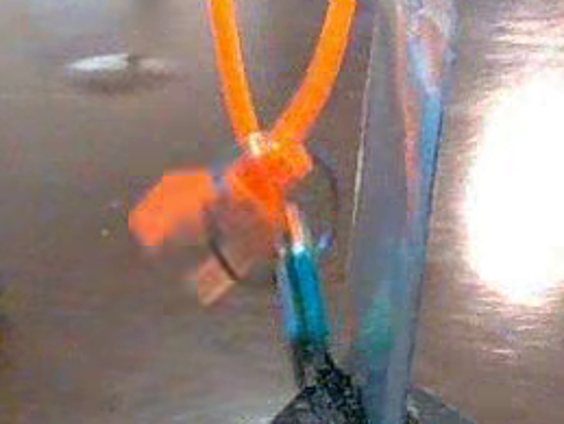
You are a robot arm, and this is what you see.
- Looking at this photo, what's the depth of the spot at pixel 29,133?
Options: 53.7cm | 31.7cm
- 31.7cm
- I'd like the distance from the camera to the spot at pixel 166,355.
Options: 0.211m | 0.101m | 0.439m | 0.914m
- 0.211m
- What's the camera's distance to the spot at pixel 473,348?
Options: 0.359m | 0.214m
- 0.214m
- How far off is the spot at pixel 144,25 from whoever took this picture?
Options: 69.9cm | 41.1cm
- 41.1cm
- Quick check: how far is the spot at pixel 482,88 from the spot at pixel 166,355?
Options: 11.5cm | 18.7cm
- 18.7cm
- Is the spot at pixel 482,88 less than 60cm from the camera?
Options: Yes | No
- Yes
